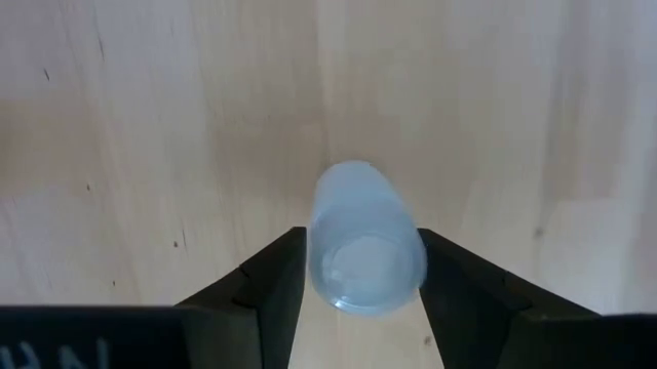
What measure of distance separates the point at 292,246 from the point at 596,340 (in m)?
0.065

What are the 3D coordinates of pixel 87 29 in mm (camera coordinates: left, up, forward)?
(94, 61, 126)

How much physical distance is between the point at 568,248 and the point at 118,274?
0.214 metres

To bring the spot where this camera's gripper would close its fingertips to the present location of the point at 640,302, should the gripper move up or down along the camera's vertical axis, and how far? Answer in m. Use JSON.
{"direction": "down", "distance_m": 0.040}

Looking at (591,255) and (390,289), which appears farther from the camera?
(591,255)

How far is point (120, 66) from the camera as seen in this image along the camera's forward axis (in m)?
0.130

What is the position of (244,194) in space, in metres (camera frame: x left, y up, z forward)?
(0.038, -0.003, 0.146)

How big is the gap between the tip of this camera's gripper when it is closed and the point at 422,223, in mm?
52

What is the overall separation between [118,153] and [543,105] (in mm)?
180

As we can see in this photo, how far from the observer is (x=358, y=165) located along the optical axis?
0.139m

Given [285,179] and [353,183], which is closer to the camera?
[353,183]

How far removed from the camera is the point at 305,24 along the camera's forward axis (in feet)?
0.417

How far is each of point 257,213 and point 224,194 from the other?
17mm

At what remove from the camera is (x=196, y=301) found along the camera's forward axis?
6.2cm

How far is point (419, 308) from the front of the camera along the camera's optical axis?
0.538 feet

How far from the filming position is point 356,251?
0.281ft

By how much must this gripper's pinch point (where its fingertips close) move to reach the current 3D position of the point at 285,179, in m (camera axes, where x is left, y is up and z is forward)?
(0.030, 0.022, 0.035)

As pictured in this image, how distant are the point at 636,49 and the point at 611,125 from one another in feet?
0.100

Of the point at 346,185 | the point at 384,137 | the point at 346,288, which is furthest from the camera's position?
the point at 384,137

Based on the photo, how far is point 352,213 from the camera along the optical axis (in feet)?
0.301

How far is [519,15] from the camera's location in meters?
0.128

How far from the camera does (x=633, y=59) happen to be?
0.134m

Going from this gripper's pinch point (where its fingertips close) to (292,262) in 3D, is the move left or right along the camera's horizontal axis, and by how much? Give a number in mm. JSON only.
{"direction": "left", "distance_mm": 20}

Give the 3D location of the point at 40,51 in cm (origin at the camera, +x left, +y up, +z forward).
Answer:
(11.3, 5.3, 12.8)

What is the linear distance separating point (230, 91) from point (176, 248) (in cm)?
7.6

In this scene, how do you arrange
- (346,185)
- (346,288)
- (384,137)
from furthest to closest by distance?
1. (384,137)
2. (346,185)
3. (346,288)

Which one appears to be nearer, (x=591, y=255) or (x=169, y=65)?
(x=169, y=65)
